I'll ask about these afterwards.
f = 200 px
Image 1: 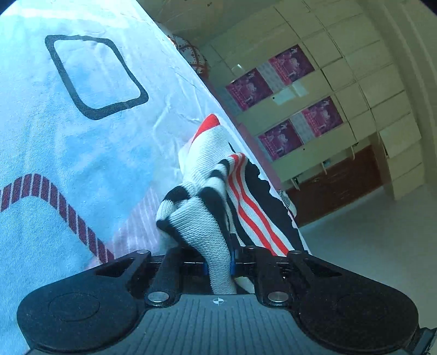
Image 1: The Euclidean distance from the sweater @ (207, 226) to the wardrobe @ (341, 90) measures 8.9 feet.
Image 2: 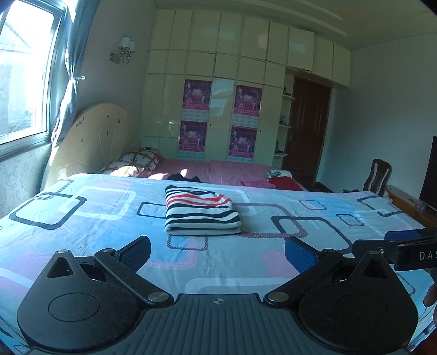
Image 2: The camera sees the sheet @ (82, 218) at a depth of 1.8 feet.
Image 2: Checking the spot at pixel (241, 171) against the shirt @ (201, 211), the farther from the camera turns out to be the spot at pixel (241, 171).
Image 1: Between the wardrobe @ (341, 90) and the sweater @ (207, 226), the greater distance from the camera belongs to the wardrobe.
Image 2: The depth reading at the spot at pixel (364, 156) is 8.5 feet.
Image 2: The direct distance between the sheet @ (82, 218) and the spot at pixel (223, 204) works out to 1.6 feet.
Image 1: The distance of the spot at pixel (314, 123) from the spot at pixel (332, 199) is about 5.1 feet.
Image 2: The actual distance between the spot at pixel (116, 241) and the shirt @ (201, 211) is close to 0.9 feet.
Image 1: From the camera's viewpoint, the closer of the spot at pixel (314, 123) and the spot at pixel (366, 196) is the spot at pixel (314, 123).
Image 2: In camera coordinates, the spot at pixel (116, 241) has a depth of 1.6 feet.
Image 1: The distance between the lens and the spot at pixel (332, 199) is 10.4 feet.
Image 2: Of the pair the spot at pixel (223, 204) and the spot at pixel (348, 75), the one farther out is the spot at pixel (348, 75).
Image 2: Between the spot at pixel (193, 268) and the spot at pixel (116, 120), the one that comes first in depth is the spot at pixel (193, 268).
